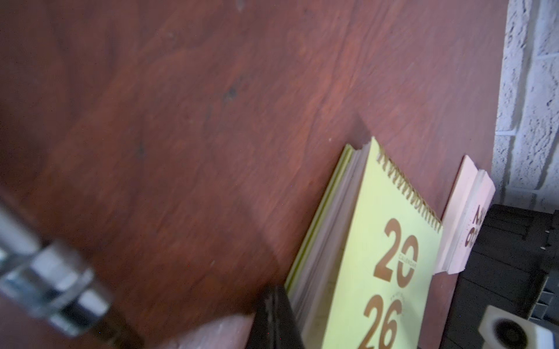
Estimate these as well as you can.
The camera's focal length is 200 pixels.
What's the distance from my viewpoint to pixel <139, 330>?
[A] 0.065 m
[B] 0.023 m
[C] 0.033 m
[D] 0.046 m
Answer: A
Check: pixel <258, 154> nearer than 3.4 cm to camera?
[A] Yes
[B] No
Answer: B
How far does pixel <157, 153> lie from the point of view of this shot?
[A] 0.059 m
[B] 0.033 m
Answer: A
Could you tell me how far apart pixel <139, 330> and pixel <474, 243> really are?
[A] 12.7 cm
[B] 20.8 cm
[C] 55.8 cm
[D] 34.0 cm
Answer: C
